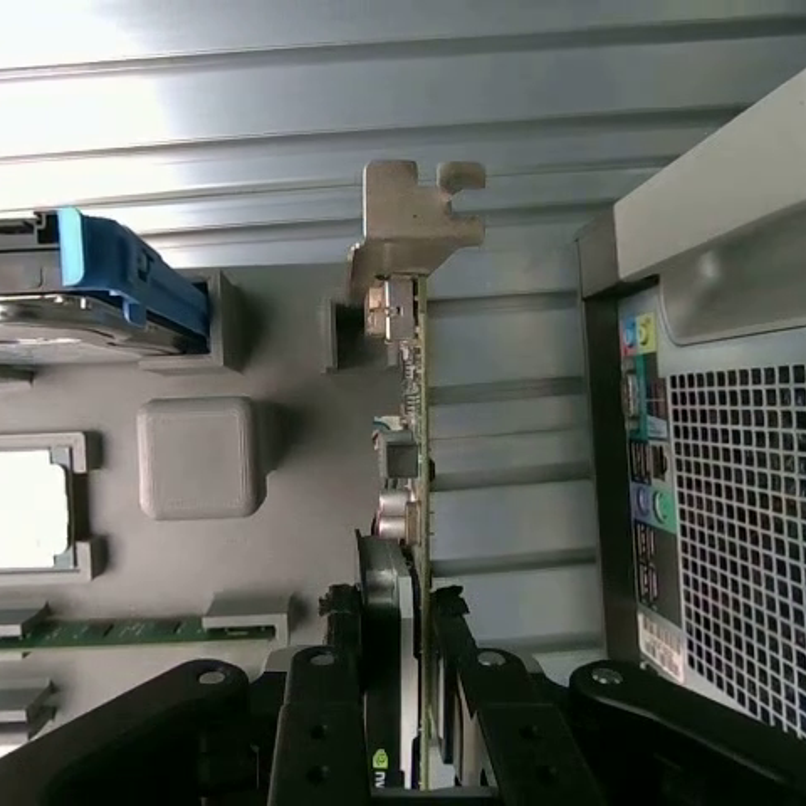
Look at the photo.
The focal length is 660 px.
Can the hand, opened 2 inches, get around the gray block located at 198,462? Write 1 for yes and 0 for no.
1
